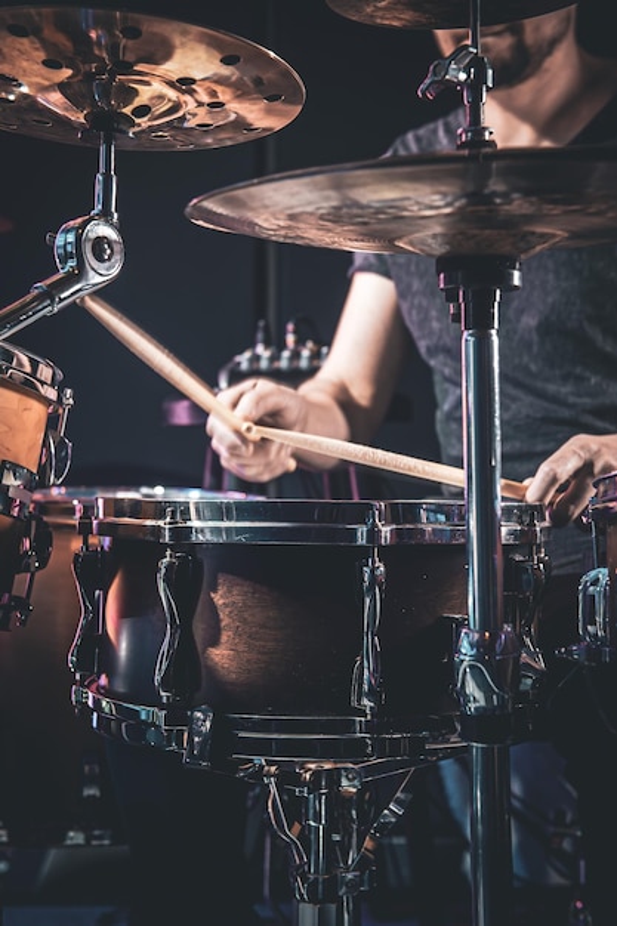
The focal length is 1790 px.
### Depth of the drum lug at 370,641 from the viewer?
The drum lug at 370,641 sits about 1.41 m away.

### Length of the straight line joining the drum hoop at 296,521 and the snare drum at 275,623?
Somewhere around 0.09 m.

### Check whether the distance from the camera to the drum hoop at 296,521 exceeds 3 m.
no

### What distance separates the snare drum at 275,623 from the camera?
About 1.43 m from the camera.

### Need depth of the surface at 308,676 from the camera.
Roughly 1.42 m from the viewpoint.

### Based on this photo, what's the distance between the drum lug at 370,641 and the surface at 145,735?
Around 0.20 m, point to point.

